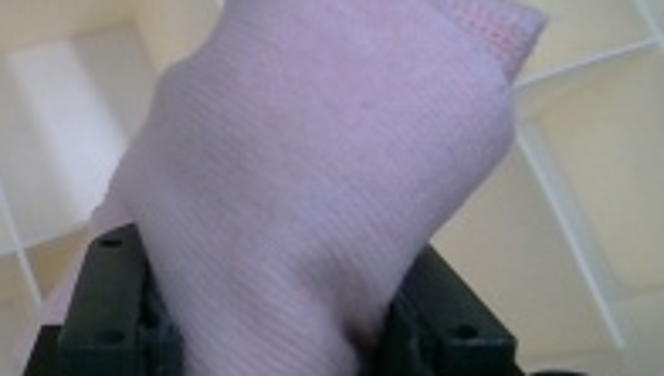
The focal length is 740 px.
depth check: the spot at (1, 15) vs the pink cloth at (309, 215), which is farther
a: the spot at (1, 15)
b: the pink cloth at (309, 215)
a: the spot at (1, 15)
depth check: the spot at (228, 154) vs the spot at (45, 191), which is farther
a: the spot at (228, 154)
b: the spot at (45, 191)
b: the spot at (45, 191)
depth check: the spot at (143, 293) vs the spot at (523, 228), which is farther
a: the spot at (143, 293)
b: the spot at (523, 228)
b: the spot at (523, 228)
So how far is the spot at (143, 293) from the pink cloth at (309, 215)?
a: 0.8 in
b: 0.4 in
a: 0.8 in
